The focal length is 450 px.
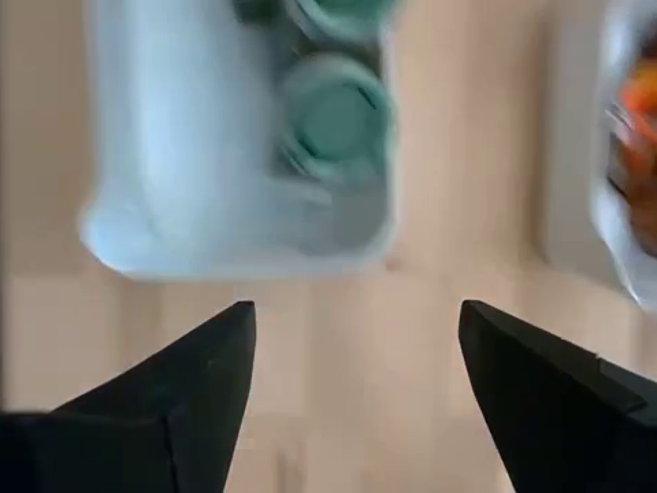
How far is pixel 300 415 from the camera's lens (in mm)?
295

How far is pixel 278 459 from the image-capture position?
297 millimetres

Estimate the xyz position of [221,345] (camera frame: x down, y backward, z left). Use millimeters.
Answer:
(17, -75, 18)

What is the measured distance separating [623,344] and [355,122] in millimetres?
273

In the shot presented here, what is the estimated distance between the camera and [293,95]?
0.169 meters

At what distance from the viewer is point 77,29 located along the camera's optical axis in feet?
0.822

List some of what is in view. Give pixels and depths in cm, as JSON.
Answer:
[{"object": "tray", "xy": [156, 206], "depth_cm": 26.4}]

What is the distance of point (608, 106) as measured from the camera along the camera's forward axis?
24.5cm

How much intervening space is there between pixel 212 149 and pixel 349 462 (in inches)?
8.89

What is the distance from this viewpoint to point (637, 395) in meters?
0.062

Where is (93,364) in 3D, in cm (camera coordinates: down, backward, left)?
(7.5, -27.5, 14.8)

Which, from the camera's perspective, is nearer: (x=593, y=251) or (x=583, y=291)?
(x=593, y=251)

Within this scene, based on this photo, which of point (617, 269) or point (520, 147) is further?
point (520, 147)

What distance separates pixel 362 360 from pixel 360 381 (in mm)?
14

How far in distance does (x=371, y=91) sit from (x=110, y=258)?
132 millimetres

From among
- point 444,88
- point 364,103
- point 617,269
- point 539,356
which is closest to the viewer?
point 539,356

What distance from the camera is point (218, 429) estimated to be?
7.4 centimetres

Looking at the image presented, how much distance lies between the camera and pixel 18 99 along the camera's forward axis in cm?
25.1
